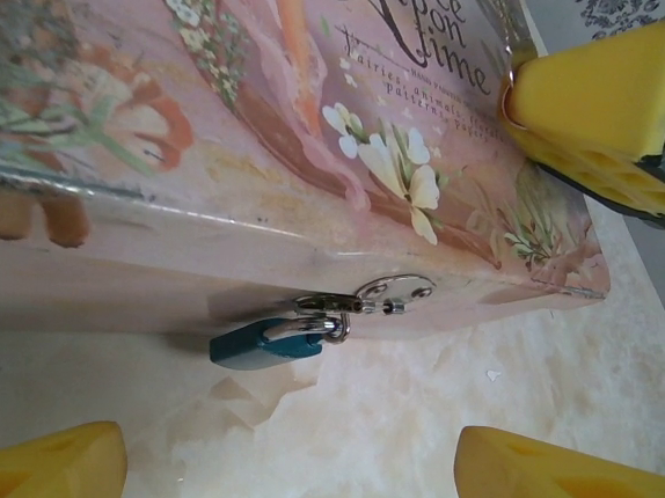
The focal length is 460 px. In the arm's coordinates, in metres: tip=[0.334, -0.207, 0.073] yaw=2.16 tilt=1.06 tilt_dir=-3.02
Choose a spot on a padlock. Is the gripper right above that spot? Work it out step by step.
Padlock: pixel (265, 344)
Spot straight below the gripper: (168, 460)
Gap right in the image ~ 0.005 m
Gap up in the image ~ 0.027 m
Image right, in the arm's axes = (cos(yaw), sin(yaw)) = (cos(2.16), sin(2.16)) = (-0.556, 0.831)
Image up, in the arm's axes = (-sin(yaw), cos(yaw)) = (-0.831, -0.556)
Move = gap right * image right + gap up * image up = 0.005 * (-0.556, 0.831) + 0.027 * (-0.831, -0.556) = (-0.025, -0.011) m
Target = tip + move = (0.334, -0.207) + (-0.025, -0.011) = (0.309, -0.218) m
Length of the move = sqrt((-0.025)**2 + (-0.011)**2) = 0.027 m
Lined up (within 0.02 m)? 0.027 >= 0.02, so no
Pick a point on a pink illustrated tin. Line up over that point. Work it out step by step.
Pink illustrated tin: pixel (271, 139)
Spot straight below the gripper: (168, 460)
Gap right in the image ~ -0.027 m (measured in the arm's xy plane; from this camera angle, the point appears right of the landing spot)
Gap up in the image ~ 0.046 m
Image right, in the arm's axes = (cos(yaw), sin(yaw)) = (cos(2.16), sin(2.16)) = (-0.556, 0.831)
Image up, in the arm's axes = (-sin(yaw), cos(yaw)) = (-0.831, -0.556)
Move = gap right * image right + gap up * image up = -0.027 * (-0.556, 0.831) + 0.046 * (-0.831, -0.556) = (-0.023, -0.048) m
Target = tip + move = (0.334, -0.207) + (-0.023, -0.048) = (0.311, -0.255) m
Length of the move = sqrt((-0.023)**2 + (-0.048)**2) = 0.053 m
Lined up before the move (within 0.02 m)? 0.053 >= 0.02, so no
